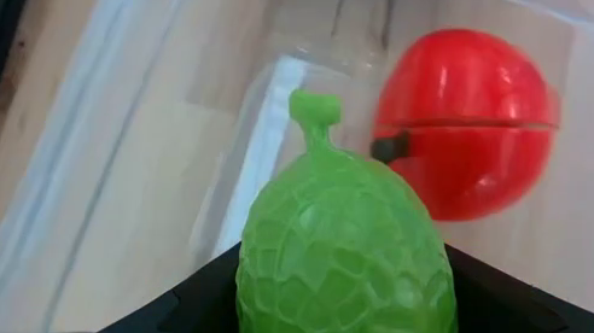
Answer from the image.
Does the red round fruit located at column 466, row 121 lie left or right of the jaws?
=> Right
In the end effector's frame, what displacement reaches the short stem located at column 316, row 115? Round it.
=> Left: 1 centimeter / up: 4 centimeters / forward: 0 centimeters
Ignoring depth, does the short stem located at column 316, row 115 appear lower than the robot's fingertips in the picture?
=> No
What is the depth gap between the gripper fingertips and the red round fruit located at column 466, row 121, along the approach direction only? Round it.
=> Around 1 centimeter
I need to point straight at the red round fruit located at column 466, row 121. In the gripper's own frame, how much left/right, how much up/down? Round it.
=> Right: 4 centimeters / up: 4 centimeters
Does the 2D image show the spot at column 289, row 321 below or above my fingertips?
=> Below
